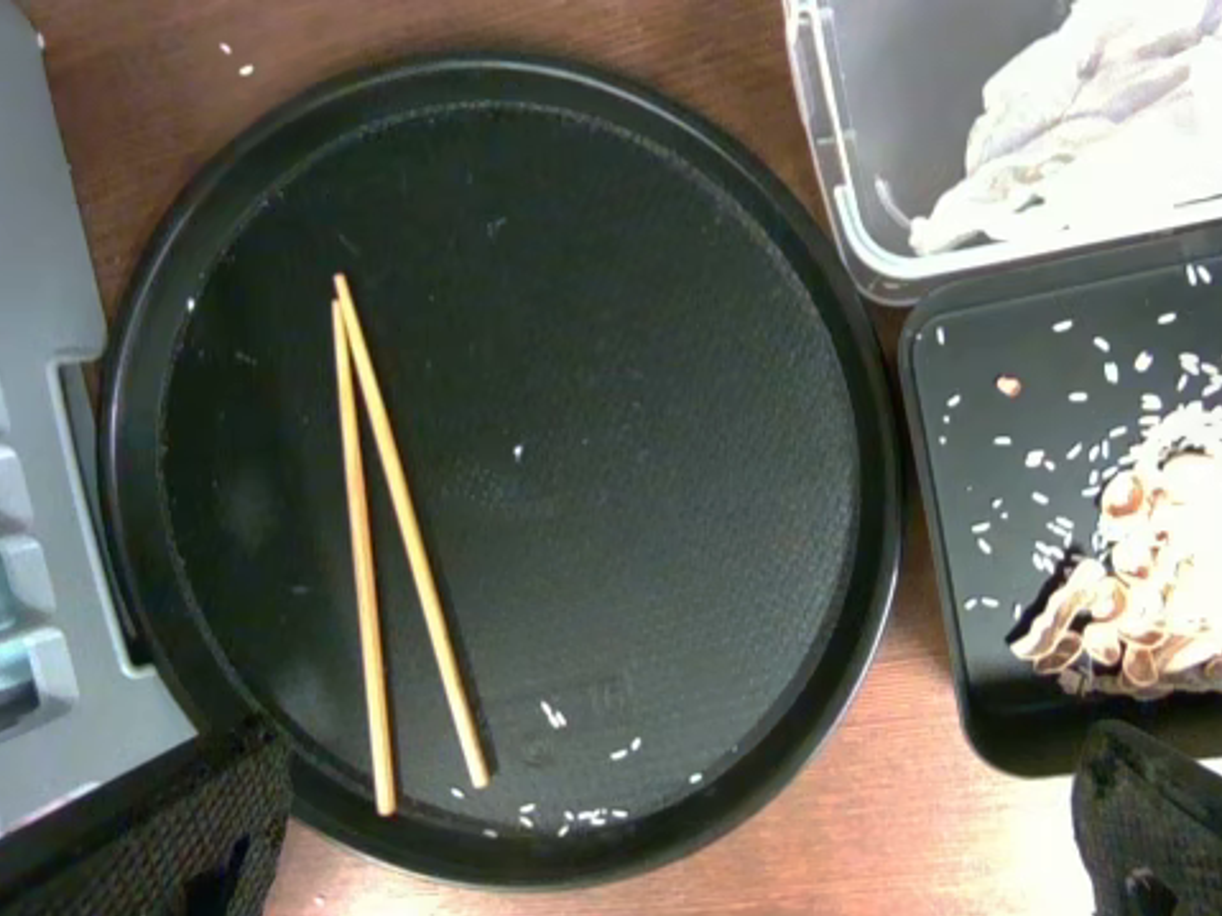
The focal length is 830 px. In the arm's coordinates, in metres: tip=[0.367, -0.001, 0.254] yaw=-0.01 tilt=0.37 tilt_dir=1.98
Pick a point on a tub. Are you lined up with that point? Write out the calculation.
Tub: pixel (850, 154)
Where the gripper would land: (776, 484)
Error right in the image ≈ 0.028 m
Error up in the image ≈ 0.132 m
Image right, in the arm's axes = (cos(yaw), sin(yaw)) = (cos(-0.01), sin(-0.01)) = (1.000, -0.010)
Image up, in the arm's axes = (-sin(yaw), cos(yaw)) = (0.010, 1.000)
Move = error right × image right + error up × image up = 0.028 × (1.000, -0.010) + 0.132 × (0.010, 1.000) = (0.029, 0.132) m
Goal = tip + move = (0.367, -0.001) + (0.029, 0.132) = (0.396, 0.131) m
Length of the move = √(0.029² + 0.132²) = 0.135 m
Lined up (within 0.02 m)? 0.135 ≥ 0.02, so no
